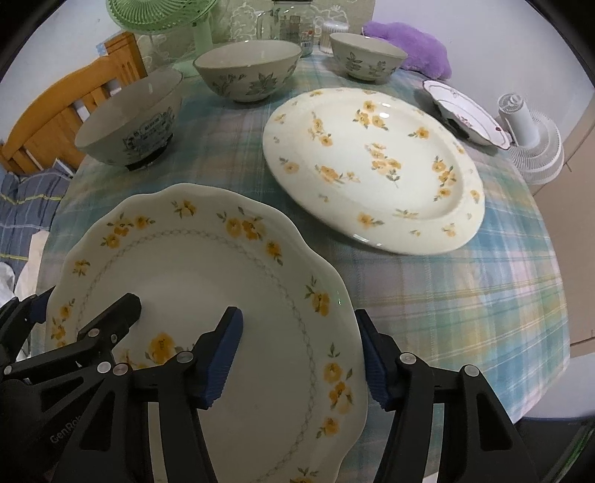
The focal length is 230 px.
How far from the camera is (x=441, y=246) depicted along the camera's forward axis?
130 millimetres

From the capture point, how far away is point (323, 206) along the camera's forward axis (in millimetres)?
136

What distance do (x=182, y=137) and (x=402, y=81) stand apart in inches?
15.25

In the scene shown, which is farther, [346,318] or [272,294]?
[272,294]

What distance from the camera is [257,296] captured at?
12.3 centimetres

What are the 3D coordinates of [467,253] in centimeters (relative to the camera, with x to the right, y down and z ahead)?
(15.6, -0.1, 16.5)

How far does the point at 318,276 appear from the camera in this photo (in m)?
0.103

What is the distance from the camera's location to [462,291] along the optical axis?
15.2 centimetres

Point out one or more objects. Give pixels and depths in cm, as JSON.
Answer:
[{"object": "worktop", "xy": [465, 297], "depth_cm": 14.9}, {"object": "scalloped plate", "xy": [208, 297], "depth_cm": 12.8}, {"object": "small pink-trimmed dish", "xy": [469, 115], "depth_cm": 26.9}, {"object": "larger cream plate", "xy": [375, 167], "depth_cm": 18.9}]

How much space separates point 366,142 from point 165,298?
219 millimetres

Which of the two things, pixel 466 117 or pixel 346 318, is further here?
pixel 466 117

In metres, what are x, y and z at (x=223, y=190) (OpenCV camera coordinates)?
(-0.039, -0.035, 0.118)

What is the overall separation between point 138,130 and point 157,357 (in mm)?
171

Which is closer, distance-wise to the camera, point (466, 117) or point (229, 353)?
point (229, 353)

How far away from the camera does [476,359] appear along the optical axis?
0.129 meters

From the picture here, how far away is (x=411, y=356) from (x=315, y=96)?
235 mm

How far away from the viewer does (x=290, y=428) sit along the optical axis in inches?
3.74

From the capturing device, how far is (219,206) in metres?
0.121
